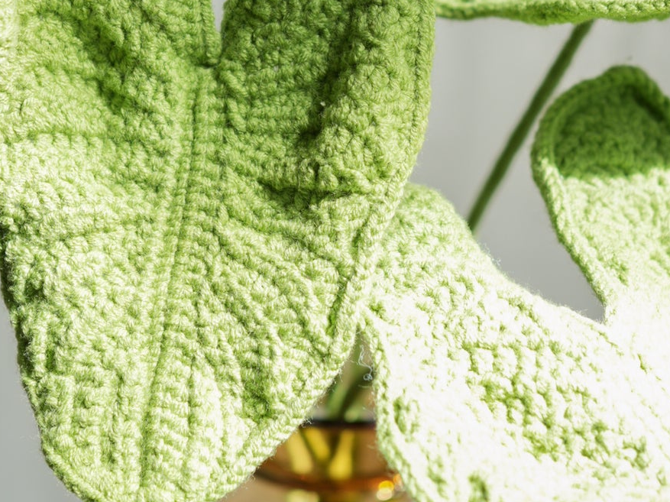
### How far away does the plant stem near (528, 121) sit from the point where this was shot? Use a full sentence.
Measured from the camera, the plant stem near (528, 121) is 53.4 centimetres away.

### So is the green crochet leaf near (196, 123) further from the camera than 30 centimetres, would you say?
Yep

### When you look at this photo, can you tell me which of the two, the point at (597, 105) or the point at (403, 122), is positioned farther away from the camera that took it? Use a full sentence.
Of the pair the point at (597, 105) and the point at (403, 122), the one farther out is the point at (597, 105).

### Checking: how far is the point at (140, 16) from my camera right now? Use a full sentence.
Along the camera's viewing axis, the point at (140, 16) is 46.4 centimetres out.

